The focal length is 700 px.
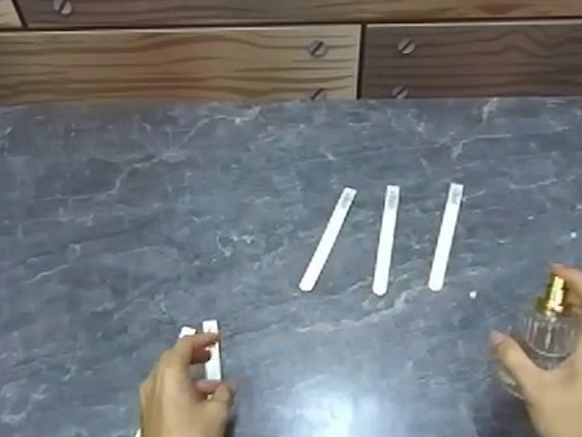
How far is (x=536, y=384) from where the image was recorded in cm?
48.0

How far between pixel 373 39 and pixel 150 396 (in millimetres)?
442

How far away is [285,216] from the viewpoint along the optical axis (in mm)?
718

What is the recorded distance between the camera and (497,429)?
0.585 meters

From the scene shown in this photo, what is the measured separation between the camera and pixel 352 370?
24.37 inches

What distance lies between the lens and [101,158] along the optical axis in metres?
0.773

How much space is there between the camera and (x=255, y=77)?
788 mm

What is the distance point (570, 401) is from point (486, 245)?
0.809 ft

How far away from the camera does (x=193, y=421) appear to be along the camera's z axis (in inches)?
19.23

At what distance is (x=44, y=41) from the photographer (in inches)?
29.65

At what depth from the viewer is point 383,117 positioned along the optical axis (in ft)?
2.603

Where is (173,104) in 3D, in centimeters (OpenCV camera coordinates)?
(-13.6, -13.2, 81.3)

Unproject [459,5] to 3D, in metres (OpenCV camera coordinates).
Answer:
(0.168, -0.212, 0.710)

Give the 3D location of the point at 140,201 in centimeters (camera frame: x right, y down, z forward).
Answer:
(-15.9, -1.8, 73.3)
